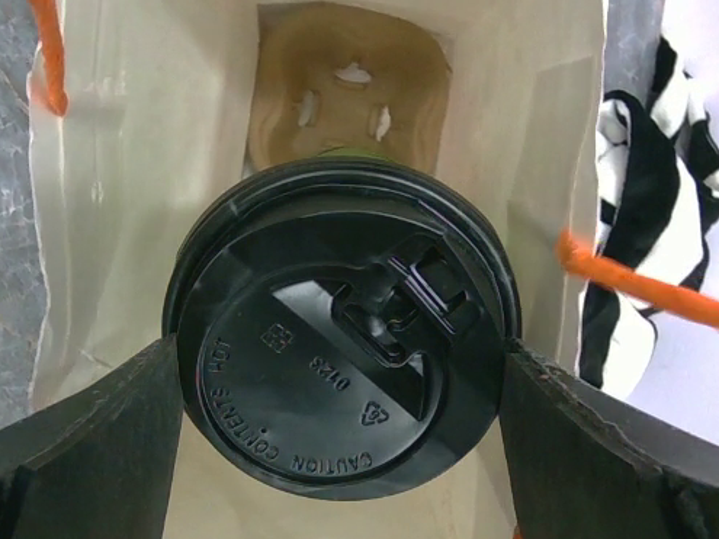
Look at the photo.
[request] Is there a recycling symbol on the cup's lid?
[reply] Yes, there is.
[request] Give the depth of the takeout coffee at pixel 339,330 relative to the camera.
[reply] approx. 14.5 centimetres
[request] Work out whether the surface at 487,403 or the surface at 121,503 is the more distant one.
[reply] the surface at 487,403
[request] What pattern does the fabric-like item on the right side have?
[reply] It has bold black and white stripes.
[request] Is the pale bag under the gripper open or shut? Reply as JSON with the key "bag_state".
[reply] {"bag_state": "open"}
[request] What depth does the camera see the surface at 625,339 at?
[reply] approx. 64.2 centimetres
